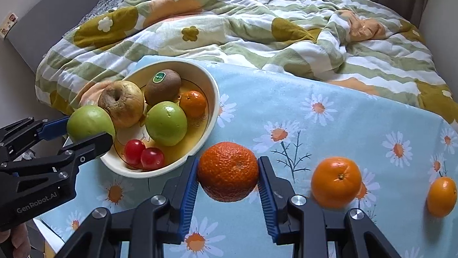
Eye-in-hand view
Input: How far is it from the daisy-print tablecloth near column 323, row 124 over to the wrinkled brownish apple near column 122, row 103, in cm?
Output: 27.8
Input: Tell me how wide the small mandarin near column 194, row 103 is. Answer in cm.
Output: 3.6
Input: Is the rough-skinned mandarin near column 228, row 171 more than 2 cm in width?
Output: Yes
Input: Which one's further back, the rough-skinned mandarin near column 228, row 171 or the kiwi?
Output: kiwi
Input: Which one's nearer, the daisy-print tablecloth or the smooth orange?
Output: smooth orange
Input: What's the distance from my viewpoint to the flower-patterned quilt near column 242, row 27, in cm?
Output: 66.9
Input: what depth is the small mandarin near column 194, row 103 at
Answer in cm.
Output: 26.0
